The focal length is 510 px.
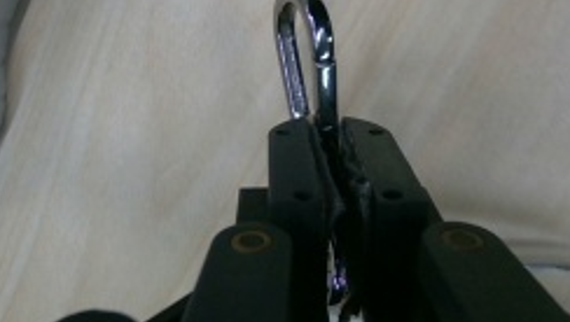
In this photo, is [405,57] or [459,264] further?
[405,57]

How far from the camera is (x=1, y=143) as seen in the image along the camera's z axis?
0.141m

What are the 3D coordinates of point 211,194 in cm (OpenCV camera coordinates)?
(-2.0, 0.9, 14.0)

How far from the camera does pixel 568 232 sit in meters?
0.137

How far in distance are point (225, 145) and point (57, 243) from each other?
0.057 metres

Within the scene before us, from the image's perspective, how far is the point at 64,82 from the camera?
0.444 ft

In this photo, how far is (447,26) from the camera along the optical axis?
4.96 inches

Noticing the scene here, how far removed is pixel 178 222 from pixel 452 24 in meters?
0.090

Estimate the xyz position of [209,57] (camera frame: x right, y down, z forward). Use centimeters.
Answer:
(-2.0, -2.7, 13.1)

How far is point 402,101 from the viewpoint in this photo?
0.131 metres

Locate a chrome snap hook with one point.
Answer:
(318, 43)

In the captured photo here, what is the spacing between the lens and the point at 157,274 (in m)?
0.147

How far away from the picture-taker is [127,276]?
14.8cm

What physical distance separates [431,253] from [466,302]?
1.1 cm

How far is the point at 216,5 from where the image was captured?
0.421 ft

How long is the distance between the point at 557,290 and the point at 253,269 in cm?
11.0

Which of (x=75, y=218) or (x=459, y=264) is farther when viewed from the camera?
(x=75, y=218)
